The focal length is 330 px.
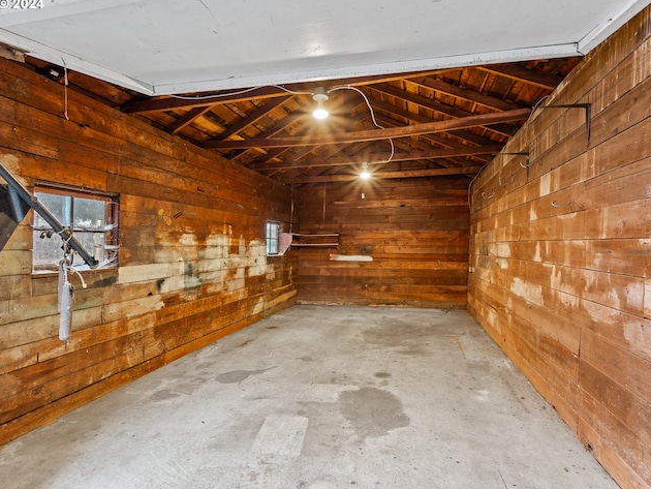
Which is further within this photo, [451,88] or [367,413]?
[451,88]

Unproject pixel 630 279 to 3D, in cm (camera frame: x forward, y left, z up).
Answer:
(169, -159, -18)

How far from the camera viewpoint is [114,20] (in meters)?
1.42

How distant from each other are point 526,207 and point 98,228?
3.98 metres

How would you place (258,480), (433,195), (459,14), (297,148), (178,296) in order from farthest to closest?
(433,195) → (297,148) → (178,296) → (258,480) → (459,14)

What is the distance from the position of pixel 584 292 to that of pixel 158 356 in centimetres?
371

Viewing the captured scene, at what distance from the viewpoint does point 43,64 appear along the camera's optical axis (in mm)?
2260

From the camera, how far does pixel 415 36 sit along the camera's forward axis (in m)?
1.59

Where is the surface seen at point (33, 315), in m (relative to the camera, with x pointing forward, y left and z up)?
(2.26, 2.03, -0.50)

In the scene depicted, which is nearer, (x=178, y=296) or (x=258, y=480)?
(x=258, y=480)

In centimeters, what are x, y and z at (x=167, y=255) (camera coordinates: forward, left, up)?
(347, 168, -12)

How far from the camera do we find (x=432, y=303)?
650 cm

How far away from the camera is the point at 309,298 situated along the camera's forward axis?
7.08 metres

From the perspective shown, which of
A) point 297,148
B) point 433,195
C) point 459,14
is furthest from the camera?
point 433,195

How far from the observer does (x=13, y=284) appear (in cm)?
215

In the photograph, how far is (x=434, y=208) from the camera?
647cm

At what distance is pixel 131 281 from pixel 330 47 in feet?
8.71

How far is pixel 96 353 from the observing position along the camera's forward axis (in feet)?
8.85

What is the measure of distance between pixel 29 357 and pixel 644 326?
3.67 meters

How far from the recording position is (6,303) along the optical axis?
2.11 metres

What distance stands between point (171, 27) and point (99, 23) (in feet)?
0.98

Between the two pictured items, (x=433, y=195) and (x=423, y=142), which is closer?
(x=423, y=142)

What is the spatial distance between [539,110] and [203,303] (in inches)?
162
